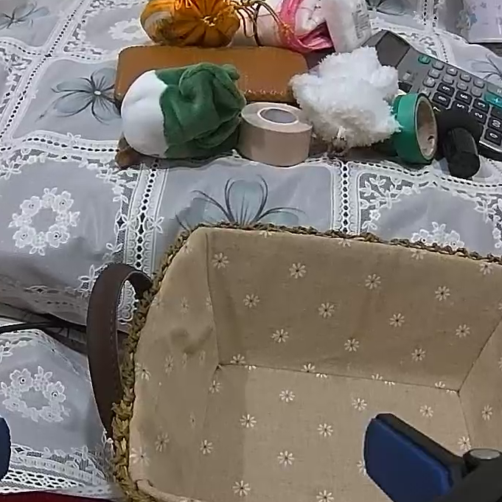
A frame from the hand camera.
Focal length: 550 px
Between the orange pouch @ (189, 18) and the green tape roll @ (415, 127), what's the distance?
~8 in
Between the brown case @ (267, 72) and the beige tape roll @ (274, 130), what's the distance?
~4 in
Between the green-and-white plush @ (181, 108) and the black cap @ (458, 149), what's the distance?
~7 in
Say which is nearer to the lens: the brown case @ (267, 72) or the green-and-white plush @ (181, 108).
the green-and-white plush
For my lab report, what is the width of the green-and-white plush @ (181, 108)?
~3 in
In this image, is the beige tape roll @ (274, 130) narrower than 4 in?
yes
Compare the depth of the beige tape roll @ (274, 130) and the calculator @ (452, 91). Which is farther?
the calculator
